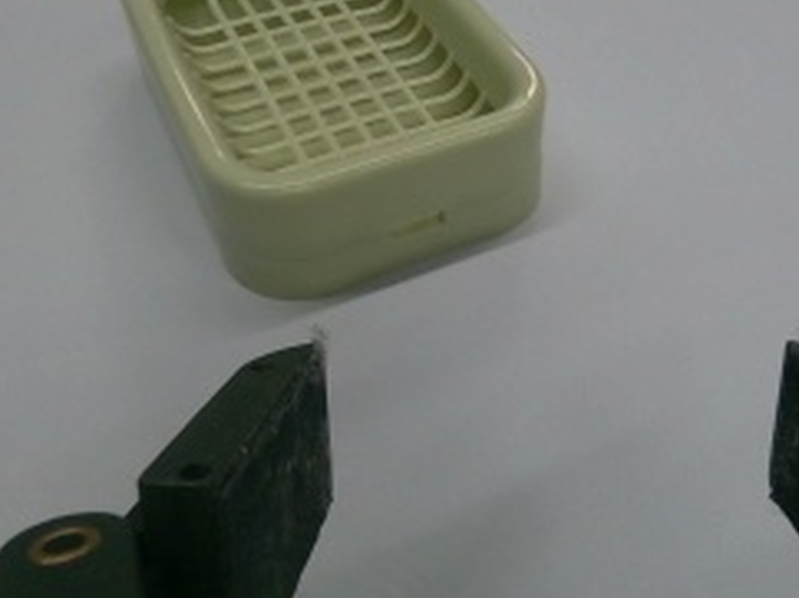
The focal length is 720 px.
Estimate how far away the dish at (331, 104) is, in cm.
18.0
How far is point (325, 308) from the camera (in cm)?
17.0
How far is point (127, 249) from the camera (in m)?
0.179
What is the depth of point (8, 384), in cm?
15.5
